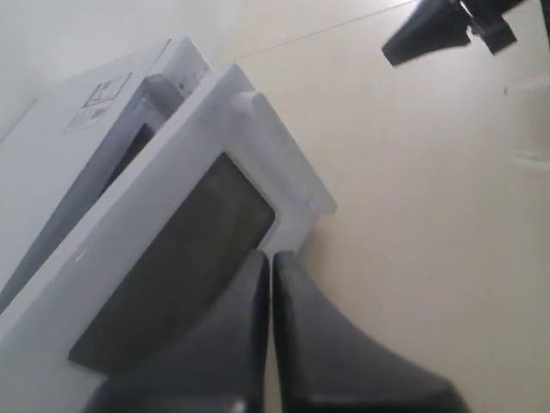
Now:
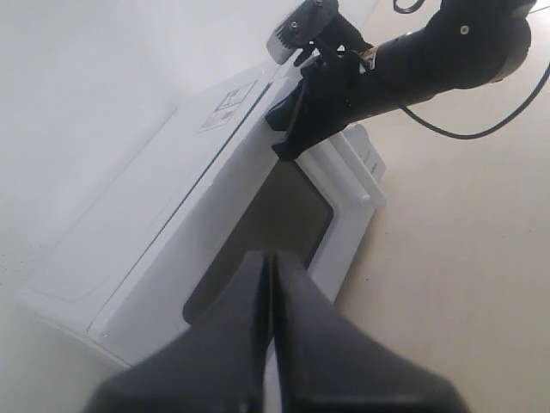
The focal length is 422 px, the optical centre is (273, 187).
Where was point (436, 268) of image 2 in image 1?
[326, 260]
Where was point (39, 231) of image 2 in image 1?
out of view
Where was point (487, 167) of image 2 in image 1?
[366, 158]
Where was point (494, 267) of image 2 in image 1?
[377, 255]
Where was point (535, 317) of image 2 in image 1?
[414, 301]
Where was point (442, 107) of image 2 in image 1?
[323, 98]
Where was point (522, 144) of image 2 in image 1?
[394, 135]
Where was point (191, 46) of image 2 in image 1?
[49, 27]
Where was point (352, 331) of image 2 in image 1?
on the gripper
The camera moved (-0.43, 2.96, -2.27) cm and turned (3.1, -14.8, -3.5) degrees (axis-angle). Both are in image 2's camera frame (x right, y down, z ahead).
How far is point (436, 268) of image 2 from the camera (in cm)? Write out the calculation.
In image 1: (326, 260)
Lens distortion: small
With the camera's turn undone = (326, 260) rotated by (-3.1, 14.8, 3.5) degrees = (439, 297)
Parallax in y = 297 − 268 = 29 px
Pixels from centre = 297 − 187 = 110 px
Depth = (focal length × move down − pixels from centre × move ahead) ÷ parallax = (422 × 2.96 − 110 × (-2.27)) ÷ 29 = (1249.12 − (-249.7)) ÷ 29 = 1498.82 ÷ 29 = 51.7 cm
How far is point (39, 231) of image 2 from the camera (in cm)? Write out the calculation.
In image 1: out of view, so can't triangulate
Estimated depth ≈ 62.6 cm
